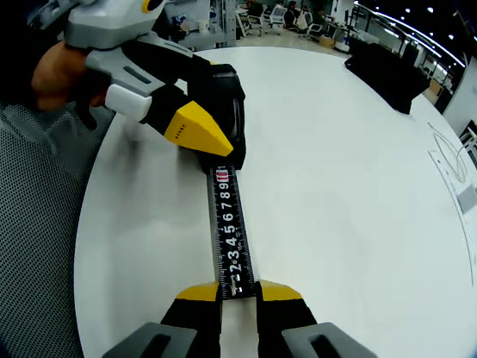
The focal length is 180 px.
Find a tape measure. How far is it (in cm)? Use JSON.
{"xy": [232, 260], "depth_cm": 12.1}
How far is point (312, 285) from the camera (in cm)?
12.2
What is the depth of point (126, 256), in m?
0.136
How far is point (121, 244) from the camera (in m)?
0.141
